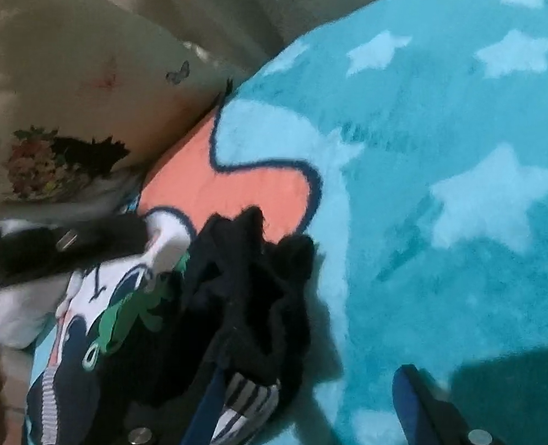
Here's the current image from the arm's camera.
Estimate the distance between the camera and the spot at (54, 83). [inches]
Roughly 10.0 inches.
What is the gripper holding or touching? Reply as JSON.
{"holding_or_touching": "black cloth with a striped part"}
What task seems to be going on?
Handling a piece of clothing on a bed
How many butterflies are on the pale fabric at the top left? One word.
One
